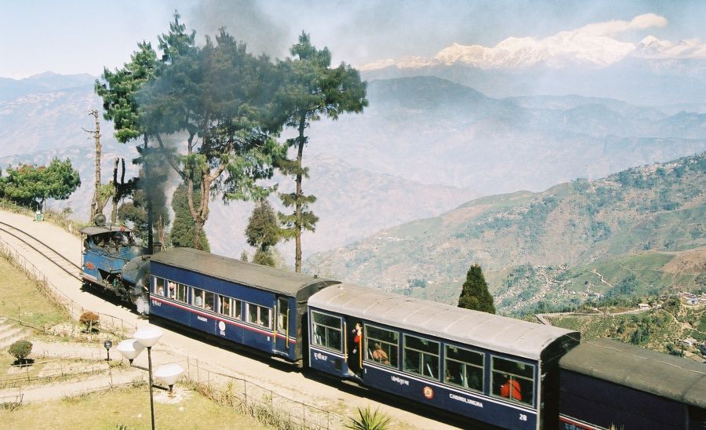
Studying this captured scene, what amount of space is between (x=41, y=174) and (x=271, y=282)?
57019 mm

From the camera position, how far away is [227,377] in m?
21.8

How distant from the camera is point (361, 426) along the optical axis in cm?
1662

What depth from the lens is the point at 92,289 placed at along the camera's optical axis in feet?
112

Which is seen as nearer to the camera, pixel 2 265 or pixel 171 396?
pixel 171 396

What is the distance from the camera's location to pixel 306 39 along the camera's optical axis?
120 ft

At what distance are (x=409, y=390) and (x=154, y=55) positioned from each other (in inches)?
1283

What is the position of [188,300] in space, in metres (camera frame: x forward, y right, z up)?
(25.73, -7.28, -3.77)

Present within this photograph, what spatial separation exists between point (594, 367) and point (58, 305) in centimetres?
2613

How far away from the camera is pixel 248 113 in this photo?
34531mm

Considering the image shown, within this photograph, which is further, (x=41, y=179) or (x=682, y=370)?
(x=41, y=179)

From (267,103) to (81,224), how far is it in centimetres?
3004

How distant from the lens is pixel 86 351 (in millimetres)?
24188

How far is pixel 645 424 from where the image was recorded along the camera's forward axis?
14.0 meters

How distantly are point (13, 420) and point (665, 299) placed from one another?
50.0m

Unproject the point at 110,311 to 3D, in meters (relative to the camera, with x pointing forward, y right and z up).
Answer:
(30.41, -12.70, -5.03)

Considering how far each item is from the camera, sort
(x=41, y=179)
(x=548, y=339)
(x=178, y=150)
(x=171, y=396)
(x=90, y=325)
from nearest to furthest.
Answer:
(x=548, y=339) < (x=171, y=396) < (x=90, y=325) < (x=178, y=150) < (x=41, y=179)

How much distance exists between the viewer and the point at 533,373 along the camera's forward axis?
15.7 meters

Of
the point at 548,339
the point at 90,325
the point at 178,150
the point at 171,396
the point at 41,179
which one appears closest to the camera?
the point at 548,339

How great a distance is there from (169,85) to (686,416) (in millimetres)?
31520

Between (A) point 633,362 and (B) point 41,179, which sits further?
(B) point 41,179

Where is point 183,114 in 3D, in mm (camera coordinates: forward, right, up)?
(35094, -10207, 6039)

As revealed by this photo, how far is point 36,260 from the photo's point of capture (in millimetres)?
39062
